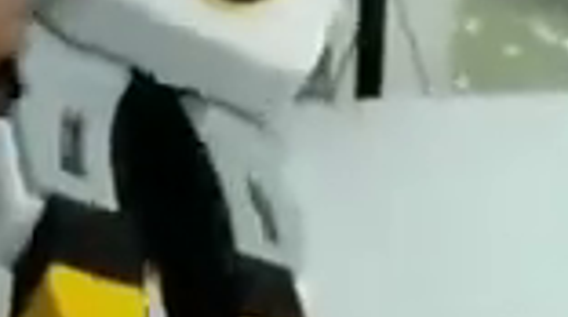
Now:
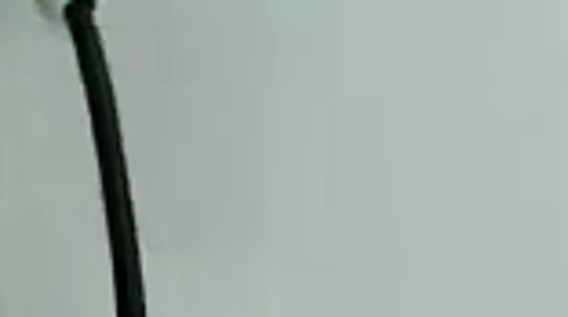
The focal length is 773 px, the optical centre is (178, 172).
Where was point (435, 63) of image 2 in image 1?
out of view
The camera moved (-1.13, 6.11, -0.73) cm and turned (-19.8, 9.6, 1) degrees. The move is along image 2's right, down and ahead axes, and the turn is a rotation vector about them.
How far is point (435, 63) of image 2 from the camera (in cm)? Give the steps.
Same point in image 1: out of view, so can't triangulate
Estimated depth ≈ 39.1 cm
